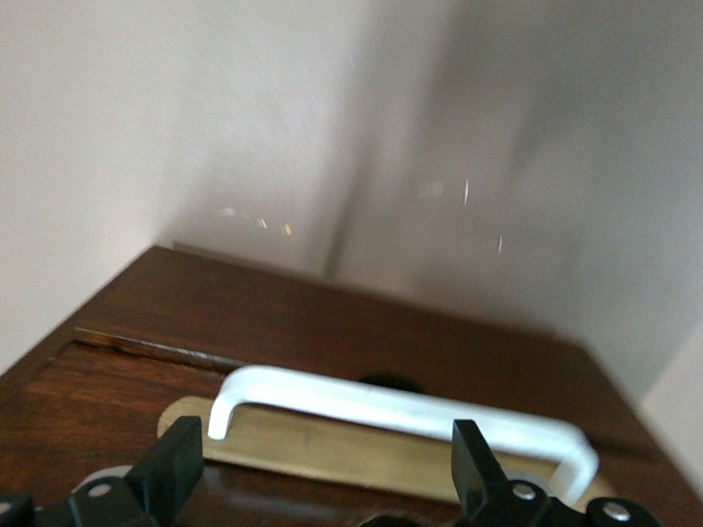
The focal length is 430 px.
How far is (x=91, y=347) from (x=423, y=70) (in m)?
0.24

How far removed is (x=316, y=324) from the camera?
0.868 ft

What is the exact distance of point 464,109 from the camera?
266 millimetres

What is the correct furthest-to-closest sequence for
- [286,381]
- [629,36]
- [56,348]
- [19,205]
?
[19,205] > [629,36] > [56,348] > [286,381]

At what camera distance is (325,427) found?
0.622 feet

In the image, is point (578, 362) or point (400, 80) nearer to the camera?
point (400, 80)

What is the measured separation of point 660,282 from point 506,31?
0.717 feet

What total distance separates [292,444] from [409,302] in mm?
168

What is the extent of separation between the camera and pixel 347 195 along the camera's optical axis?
11.44 inches

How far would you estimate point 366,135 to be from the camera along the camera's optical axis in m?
0.27

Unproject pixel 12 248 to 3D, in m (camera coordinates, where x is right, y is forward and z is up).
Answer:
(-0.249, 0.307, 0.014)

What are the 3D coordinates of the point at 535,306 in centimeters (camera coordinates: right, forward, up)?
(14.0, 32.8, -3.0)

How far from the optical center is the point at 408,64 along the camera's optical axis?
255 mm

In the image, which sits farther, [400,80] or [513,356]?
[513,356]

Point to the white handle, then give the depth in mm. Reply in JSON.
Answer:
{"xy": [401, 412], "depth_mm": 167}

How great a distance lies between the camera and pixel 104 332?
210 millimetres

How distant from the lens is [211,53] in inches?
9.94

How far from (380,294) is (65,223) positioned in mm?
231
